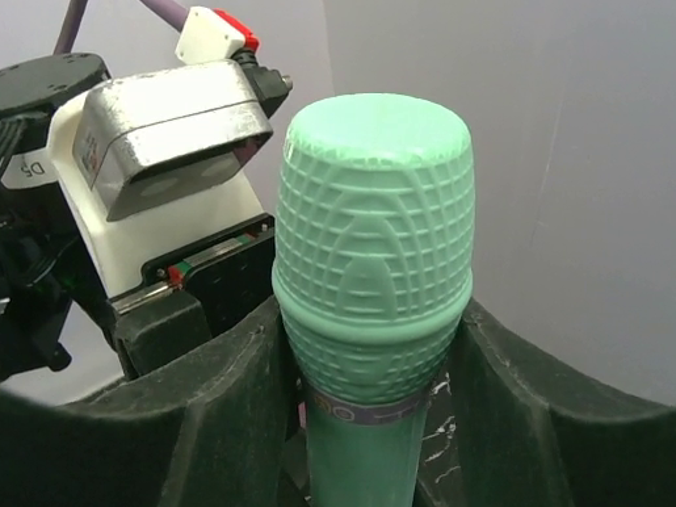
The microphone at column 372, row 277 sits 0.096 m from the camera.
